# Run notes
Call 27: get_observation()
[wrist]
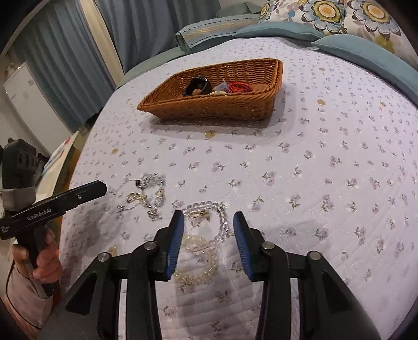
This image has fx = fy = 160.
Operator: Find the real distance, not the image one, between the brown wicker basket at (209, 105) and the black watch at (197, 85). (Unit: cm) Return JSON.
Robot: {"answer_cm": 12.6}
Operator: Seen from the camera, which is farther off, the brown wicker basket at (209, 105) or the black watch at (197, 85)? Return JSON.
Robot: {"answer": "black watch"}
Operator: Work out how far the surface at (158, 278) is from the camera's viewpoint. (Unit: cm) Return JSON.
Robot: {"answer_cm": 6.3}
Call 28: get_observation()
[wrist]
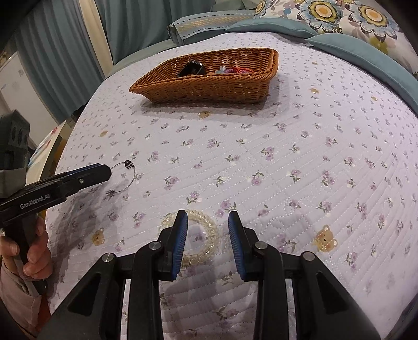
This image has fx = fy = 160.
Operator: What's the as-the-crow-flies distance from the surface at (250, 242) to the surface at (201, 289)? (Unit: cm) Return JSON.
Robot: {"answer_cm": 6.0}
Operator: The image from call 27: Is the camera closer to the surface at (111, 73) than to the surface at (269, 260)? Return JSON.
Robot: {"answer": false}
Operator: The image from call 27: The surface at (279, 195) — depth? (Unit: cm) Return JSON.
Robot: {"answer_cm": 15.7}
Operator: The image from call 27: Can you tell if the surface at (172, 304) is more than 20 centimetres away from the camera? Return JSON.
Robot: {"answer": false}
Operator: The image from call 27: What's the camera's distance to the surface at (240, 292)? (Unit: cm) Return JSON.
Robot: {"answer_cm": 10.8}
